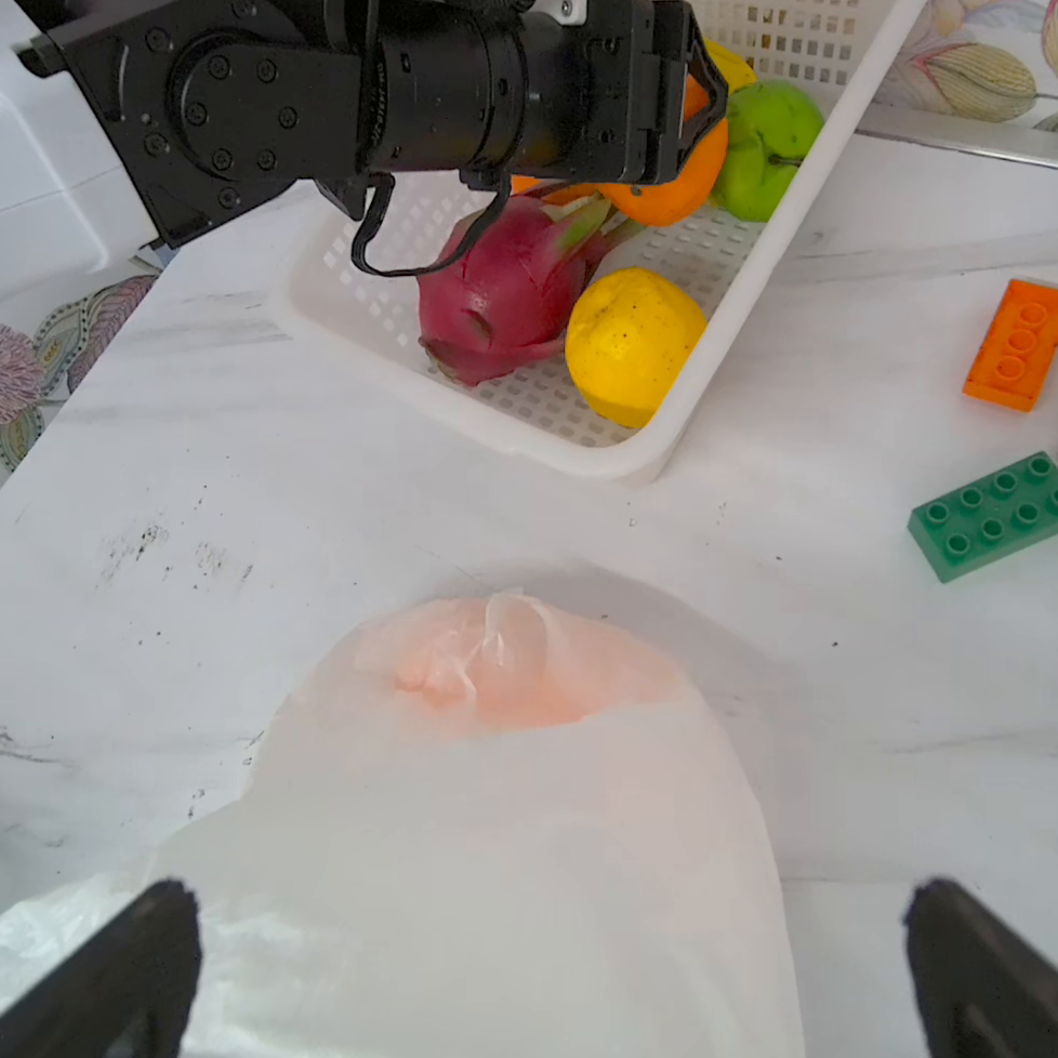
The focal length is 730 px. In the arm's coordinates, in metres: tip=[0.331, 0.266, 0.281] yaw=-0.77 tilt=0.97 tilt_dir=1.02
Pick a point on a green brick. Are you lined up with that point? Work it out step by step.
Green brick: pixel (995, 512)
Spot straight below the gripper: (718, 903)
Gap right in the picture ~ 0.145 m
Gap up in the picture ~ 0.149 m
Picture right, in the arm's axes = (cos(yaw), sin(yaw)) = (cos(-0.77), sin(-0.77)) = (0.718, -0.696)
Picture up, in the arm's axes = (-sin(yaw), cos(yaw)) = (0.696, 0.718)
Move = gap right * picture right + gap up * picture up = 0.145 * (0.718, -0.696) + 0.149 * (0.696, 0.718) = (0.208, 0.006) m
Target = tip + move = (0.331, 0.266) + (0.208, 0.006) = (0.539, 0.272) m
Length of the move = sqrt(0.208**2 + 0.006**2) = 0.208 m
Lined up (within 0.02 m)? 0.208 >= 0.02, so no
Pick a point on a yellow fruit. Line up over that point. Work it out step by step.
Yellow fruit: pixel (627, 344)
Spot straight below the gripper: (718, 903)
Gap right in the picture ~ -0.010 m
Gap up in the picture ~ 0.233 m
Picture right, in the arm's axes = (cos(yaw), sin(yaw)) = (cos(-0.77), sin(-0.77)) = (0.718, -0.696)
Picture up, in the arm's axes = (-sin(yaw), cos(yaw)) = (0.696, 0.718)
Move = gap right * picture right + gap up * picture up = -0.010 * (0.718, -0.696) + 0.233 * (0.696, 0.718) = (0.155, 0.174) m
Target = tip + move = (0.331, 0.266) + (0.155, 0.174) = (0.486, 0.440) m
Length of the move = sqrt(0.155**2 + 0.174**2) = 0.233 m
Lined up to begin with (within 0.02 m)? 0.233 >= 0.02, so no
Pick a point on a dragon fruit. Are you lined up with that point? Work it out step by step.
Dragon fruit: pixel (498, 287)
Spot straight below the gripper: (718, 903)
Gap right in the picture ~ -0.078 m
Gap up in the picture ~ 0.283 m
Picture right, in the arm's axes = (cos(yaw), sin(yaw)) = (cos(-0.77), sin(-0.77)) = (0.718, -0.696)
Picture up, in the arm's axes = (-sin(yaw), cos(yaw)) = (0.696, 0.718)
Move = gap right * picture right + gap up * picture up = -0.078 * (0.718, -0.696) + 0.283 * (0.696, 0.718) = (0.141, 0.257) m
Target = tip + move = (0.331, 0.266) + (0.141, 0.257) = (0.472, 0.523) m
Length of the move = sqrt(0.141**2 + 0.257**2) = 0.293 m
Lined up (within 0.02 m)? 0.293 >= 0.02, so no
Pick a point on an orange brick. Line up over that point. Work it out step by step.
Orange brick: pixel (1020, 344)
Spot straight below the gripper: (718, 903)
Gap right in the picture ~ 0.180 m
Gap up in the picture ~ 0.236 m
Picture right, in the arm's axes = (cos(yaw), sin(yaw)) = (cos(-0.77), sin(-0.77)) = (0.718, -0.696)
Picture up, in the arm's axes = (-sin(yaw), cos(yaw)) = (0.696, 0.718)
Move = gap right * picture right + gap up * picture up = 0.180 * (0.718, -0.696) + 0.236 * (0.696, 0.718) = (0.293, 0.044) m
Target = tip + move = (0.331, 0.266) + (0.293, 0.044) = (0.624, 0.310) m
Length of the move = sqrt(0.293**2 + 0.044**2) = 0.296 m
Lined up to begin with (within 0.02 m)? 0.296 >= 0.02, so no
